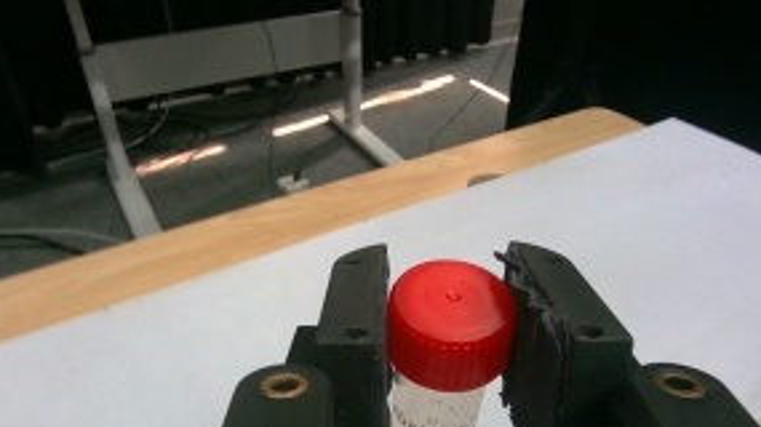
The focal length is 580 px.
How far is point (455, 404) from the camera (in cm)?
9.3
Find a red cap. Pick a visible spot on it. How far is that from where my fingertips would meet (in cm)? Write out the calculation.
Where the fingertips would meet: at (442, 314), depth ≈ 11.4 cm
Red cap: at (449, 300), depth ≈ 8.6 cm
Forward = object depth − fingertip depth = 8.6 − 11.4 = -2.8 cm
Right of the fingertips ≈ -0.1 cm
Down from the fingertips ≈ -0.4 cm
Total distance = √(forward² + right² + down²) = √((-2.8)² + (-0.1)² + (-0.4)²) = 2.8 cm
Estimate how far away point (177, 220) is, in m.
1.547
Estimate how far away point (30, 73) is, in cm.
184.6
